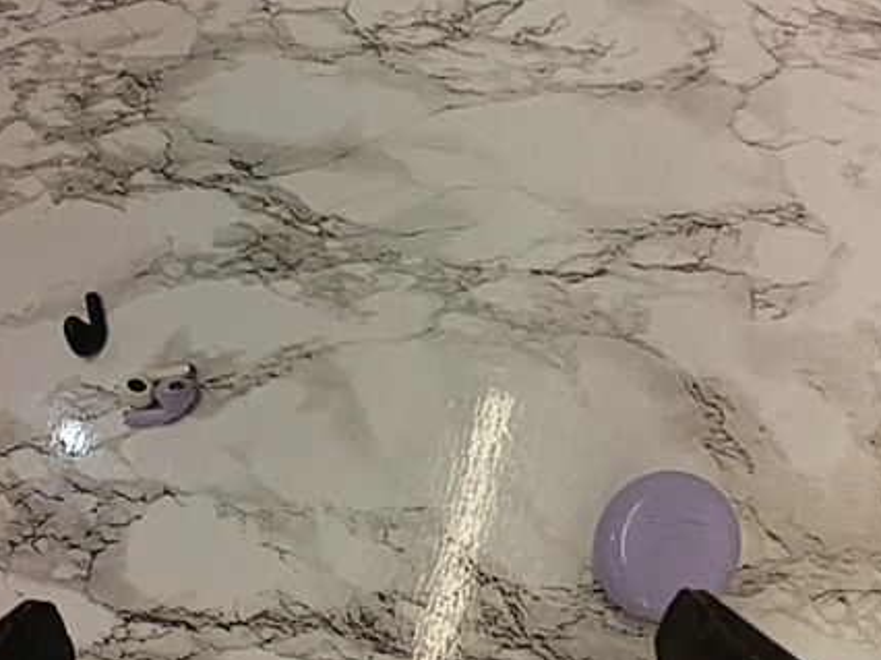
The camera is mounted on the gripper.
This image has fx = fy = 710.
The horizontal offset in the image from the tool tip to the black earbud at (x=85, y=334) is 4.7 inches left.
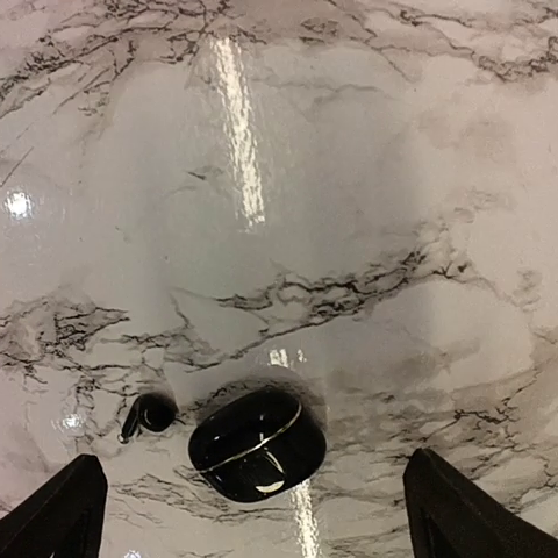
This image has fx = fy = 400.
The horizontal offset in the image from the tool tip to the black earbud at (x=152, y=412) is 1.7 inches left.
